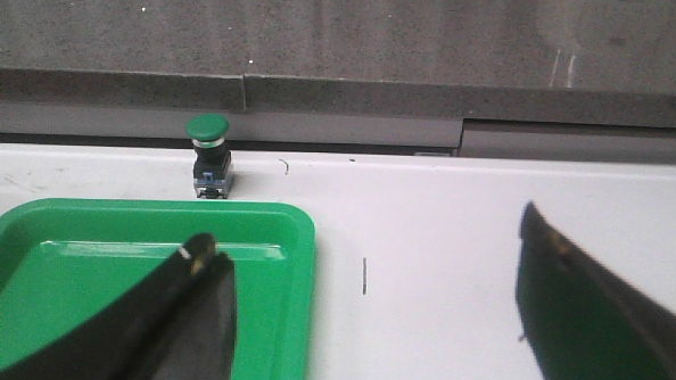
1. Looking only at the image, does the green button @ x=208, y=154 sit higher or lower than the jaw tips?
higher
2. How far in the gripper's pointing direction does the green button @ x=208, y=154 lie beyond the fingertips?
0.367 metres
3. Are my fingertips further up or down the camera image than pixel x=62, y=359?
up
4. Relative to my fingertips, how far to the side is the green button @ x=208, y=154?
left 0.144 metres
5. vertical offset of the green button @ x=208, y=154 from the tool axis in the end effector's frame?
down 0.140 metres
